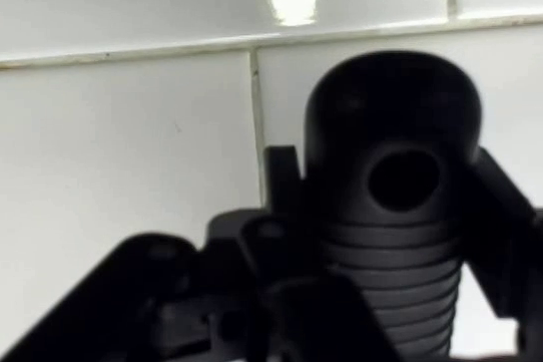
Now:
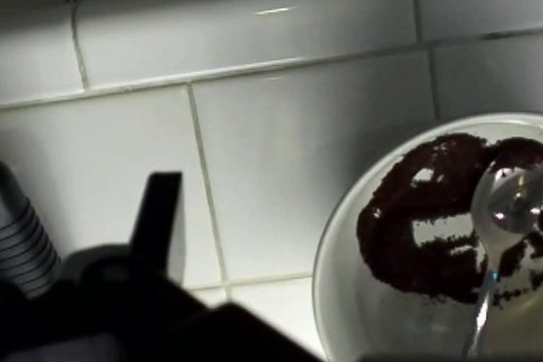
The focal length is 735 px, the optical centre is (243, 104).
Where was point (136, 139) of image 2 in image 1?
[521, 104]
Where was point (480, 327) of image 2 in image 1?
out of view
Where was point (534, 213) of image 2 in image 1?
out of view
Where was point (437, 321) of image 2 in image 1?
out of view
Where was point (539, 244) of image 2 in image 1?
out of view
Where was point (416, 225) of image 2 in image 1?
out of view
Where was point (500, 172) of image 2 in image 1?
out of view
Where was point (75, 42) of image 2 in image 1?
out of view
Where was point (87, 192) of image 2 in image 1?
hidden
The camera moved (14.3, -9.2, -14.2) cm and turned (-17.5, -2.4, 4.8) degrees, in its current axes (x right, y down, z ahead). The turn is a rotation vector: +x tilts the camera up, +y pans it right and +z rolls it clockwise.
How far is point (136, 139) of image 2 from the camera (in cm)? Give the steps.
Match in image 1: (521, 104)
Lens distortion: small
With the camera's turn undone = (521, 104) rotated by (17.5, 2.4, -4.8) degrees = (562, -157)
Disparity in x = 562 - 136 = 426 px
Pixels from centre = 562 - 243 = 319 px
Depth = (focal length · move right - pixels from centre · move ahead) / disparity = (735 · 14.3 - 319 · (-14.2)) / 426 = (10510.5 - (-4529.8)) / 426 = 15040.3 / 426 = 35.3 cm
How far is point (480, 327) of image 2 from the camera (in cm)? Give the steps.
Match in image 1: out of view, so can't triangulate
Estimated depth ≈ 34.3 cm
